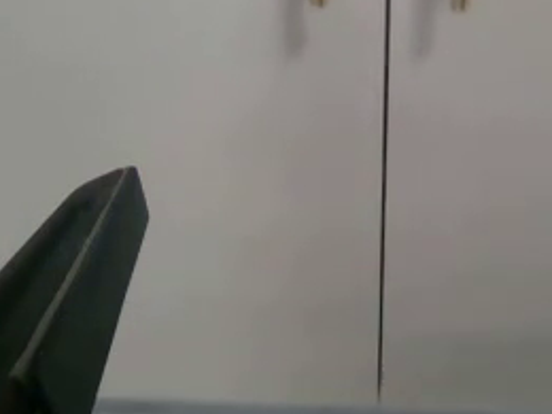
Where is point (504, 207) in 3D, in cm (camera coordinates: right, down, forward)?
(17.8, 0.0, 52.3)

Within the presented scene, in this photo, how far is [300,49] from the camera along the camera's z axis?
1.484 feet

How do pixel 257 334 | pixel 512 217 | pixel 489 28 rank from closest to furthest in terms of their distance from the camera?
1. pixel 489 28
2. pixel 512 217
3. pixel 257 334

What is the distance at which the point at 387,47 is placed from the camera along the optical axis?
446 millimetres

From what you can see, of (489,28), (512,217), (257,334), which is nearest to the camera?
(489,28)

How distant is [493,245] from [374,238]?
0.098m

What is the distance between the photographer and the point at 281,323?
65.2 centimetres

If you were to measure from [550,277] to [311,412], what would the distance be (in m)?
0.401

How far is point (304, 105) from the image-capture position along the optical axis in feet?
1.581

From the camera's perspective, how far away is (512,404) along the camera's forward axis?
2.336 feet

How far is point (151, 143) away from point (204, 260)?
0.413ft

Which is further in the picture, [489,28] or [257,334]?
[257,334]

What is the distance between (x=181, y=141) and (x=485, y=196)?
23.1cm

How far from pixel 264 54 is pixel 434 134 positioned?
13.2 cm

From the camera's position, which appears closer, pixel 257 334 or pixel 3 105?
pixel 3 105

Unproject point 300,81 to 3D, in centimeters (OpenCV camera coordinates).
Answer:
(1.8, -8.4, 46.9)

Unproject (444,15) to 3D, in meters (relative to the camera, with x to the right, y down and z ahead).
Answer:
(0.105, -0.119, 0.423)

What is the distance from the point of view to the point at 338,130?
0.493 m

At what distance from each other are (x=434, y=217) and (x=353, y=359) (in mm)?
210

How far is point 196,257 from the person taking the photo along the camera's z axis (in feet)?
1.965

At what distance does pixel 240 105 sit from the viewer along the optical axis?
48.8 cm

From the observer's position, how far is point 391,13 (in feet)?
1.400
